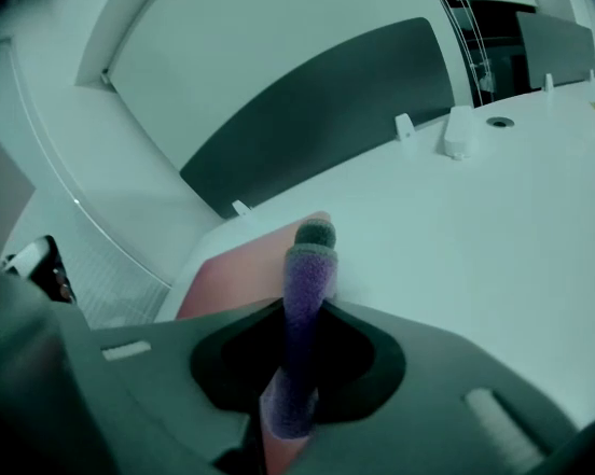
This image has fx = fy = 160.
* **line length the spot at (233,150) to the folded cloth near (305,303):** 0.438 metres
* **far object the spot at (233,150) vs the folded cloth near (305,303):** The spot at (233,150)
* **the spot at (321,109) camera depth:** 0.296 metres
